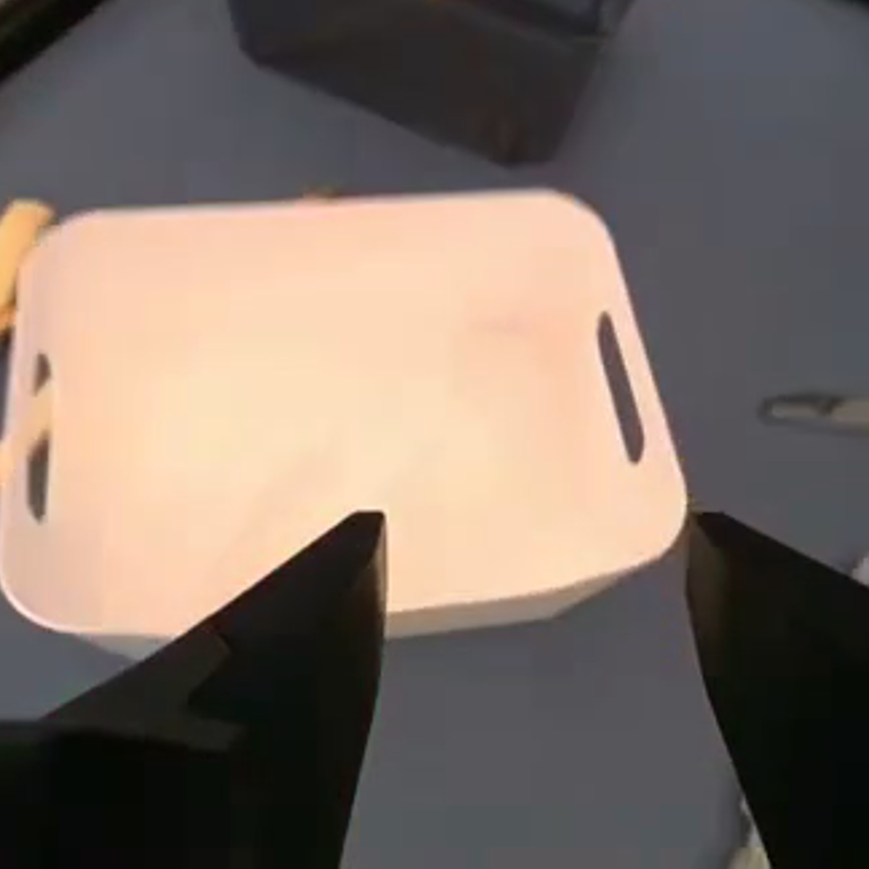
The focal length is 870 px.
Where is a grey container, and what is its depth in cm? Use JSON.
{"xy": [465, 63], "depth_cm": 38.1}
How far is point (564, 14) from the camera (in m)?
0.46
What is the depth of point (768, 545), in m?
0.10
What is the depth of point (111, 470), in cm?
32.6
